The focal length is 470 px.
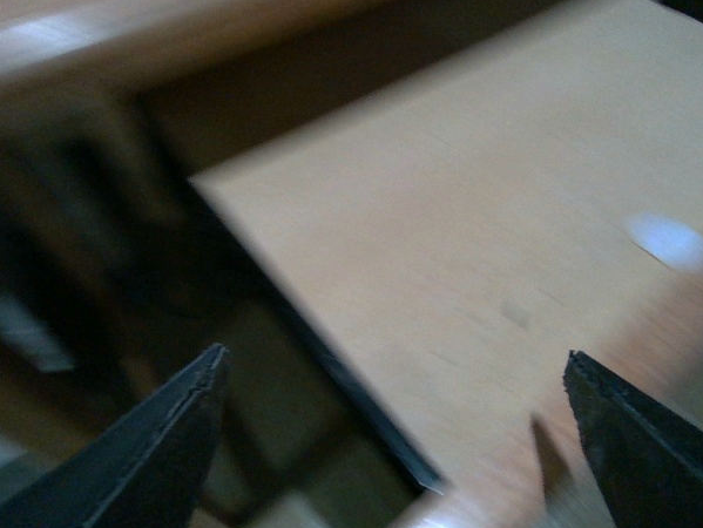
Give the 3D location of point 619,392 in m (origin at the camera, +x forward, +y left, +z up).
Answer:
(0.084, -0.049, -0.023)

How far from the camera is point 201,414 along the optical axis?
87mm

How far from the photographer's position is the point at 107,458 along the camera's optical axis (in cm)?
6.6

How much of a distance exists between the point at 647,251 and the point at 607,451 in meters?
0.174

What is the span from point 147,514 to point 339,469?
2.753ft

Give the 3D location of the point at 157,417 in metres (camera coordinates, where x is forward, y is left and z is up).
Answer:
(0.075, 0.031, -0.025)

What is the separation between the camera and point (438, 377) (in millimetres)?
181

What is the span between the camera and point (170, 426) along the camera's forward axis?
76 millimetres

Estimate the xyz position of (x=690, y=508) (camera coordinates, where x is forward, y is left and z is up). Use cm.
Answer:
(6.9, -5.1, -3.7)

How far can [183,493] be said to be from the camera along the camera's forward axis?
8.5 cm

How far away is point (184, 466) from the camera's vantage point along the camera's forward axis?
0.082m

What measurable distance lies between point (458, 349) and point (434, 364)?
13 mm

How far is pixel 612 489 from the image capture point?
8.7cm

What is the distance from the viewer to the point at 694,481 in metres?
0.068

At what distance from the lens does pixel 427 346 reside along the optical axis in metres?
0.190

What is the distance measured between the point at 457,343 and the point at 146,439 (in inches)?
5.59

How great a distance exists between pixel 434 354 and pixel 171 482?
0.416ft

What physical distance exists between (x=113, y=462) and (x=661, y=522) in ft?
0.280
